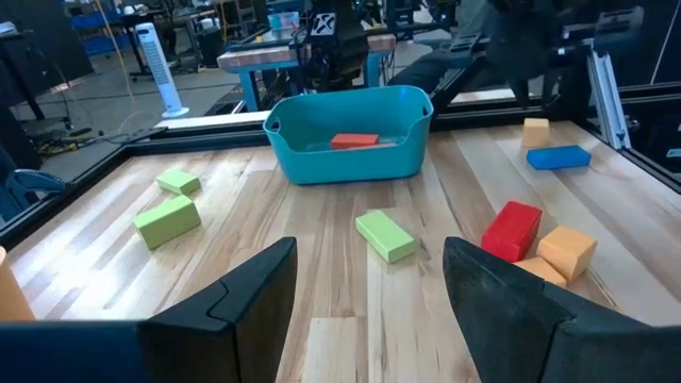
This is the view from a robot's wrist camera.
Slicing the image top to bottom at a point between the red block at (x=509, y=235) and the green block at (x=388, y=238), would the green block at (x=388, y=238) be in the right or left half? left
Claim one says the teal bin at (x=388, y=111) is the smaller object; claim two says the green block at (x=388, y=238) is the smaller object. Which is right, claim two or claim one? claim two
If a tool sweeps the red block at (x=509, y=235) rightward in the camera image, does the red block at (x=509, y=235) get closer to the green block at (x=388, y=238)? no
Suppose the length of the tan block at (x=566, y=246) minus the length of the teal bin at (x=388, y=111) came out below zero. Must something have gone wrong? no
